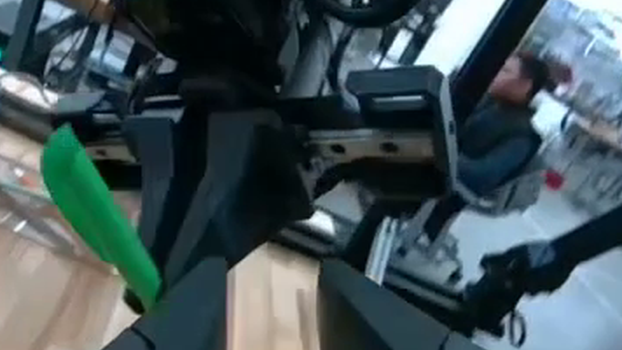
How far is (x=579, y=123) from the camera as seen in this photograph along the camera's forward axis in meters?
4.54

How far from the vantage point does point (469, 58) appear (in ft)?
2.64

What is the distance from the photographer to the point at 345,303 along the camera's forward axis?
0.09 m

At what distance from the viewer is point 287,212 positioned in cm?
23.4

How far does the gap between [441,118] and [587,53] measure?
186.91 inches

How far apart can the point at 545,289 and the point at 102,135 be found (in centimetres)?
80.2

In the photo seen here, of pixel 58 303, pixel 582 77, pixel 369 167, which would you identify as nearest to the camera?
pixel 369 167

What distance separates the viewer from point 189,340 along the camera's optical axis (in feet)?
0.23

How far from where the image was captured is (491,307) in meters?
0.92

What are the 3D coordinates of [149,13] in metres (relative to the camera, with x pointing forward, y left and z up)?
(0.214, 0.063, 0.063)

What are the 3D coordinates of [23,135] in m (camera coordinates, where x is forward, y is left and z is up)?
(0.739, 0.399, 0.055)

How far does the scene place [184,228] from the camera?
0.20m

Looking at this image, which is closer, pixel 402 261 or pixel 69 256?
pixel 69 256

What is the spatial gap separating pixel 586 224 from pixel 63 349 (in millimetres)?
751

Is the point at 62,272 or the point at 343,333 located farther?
the point at 62,272

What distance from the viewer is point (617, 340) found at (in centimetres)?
369.1

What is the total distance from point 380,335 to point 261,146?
142mm

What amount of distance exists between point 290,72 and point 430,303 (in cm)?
72.9

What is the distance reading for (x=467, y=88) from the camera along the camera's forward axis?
81.0cm

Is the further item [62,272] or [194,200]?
[62,272]

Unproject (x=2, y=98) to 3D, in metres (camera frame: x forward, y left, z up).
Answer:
(0.766, 0.446, 0.111)

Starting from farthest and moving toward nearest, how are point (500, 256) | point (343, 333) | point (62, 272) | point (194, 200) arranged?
point (500, 256)
point (62, 272)
point (194, 200)
point (343, 333)

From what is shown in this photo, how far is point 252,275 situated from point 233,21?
0.56m
